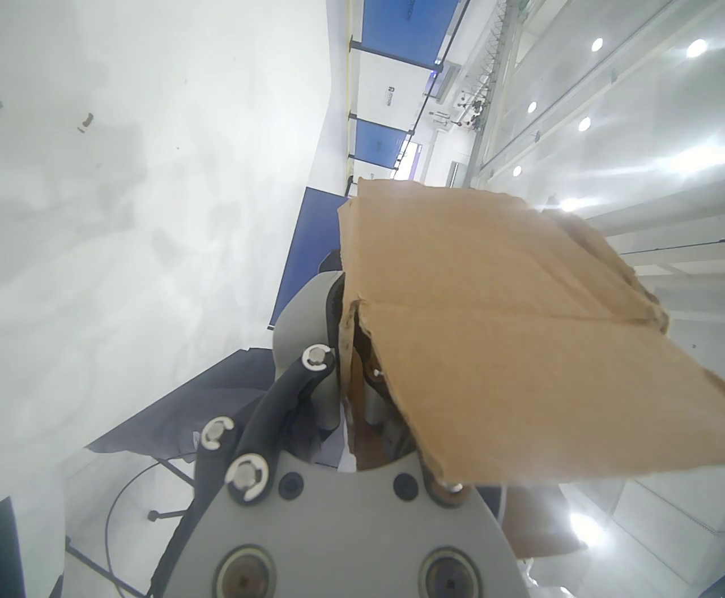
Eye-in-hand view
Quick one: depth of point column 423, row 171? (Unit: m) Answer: 6.509 meters
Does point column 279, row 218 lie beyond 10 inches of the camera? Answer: yes
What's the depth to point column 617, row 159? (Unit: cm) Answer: 383.2 centimeters
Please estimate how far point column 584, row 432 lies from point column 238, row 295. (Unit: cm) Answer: 41.7 centimeters
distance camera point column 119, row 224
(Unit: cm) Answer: 17.2 centimeters
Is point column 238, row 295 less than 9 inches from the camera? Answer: no
